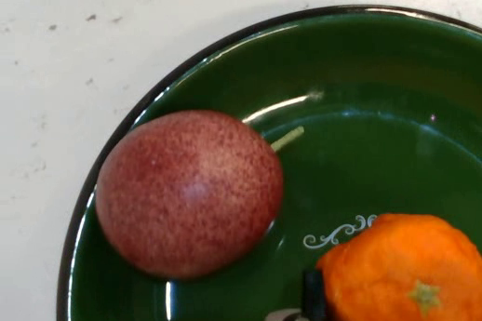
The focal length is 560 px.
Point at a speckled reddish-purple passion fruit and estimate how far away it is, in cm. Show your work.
Position in the image: (189, 193)
Endpoints: (122, 257), (251, 128)
Apparent size = sqrt((251 - 122)^2 + (257 - 128)^2) = 182 px
Real size: about 6.5 cm
Depth = focal length * real size / apparent size = 560 * 6.5 / 182 = 20.0 cm
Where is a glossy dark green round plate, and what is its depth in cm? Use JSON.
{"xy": [437, 97], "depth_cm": 25.0}
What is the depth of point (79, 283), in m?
0.209
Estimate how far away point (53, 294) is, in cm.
23.9
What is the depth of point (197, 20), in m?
0.264
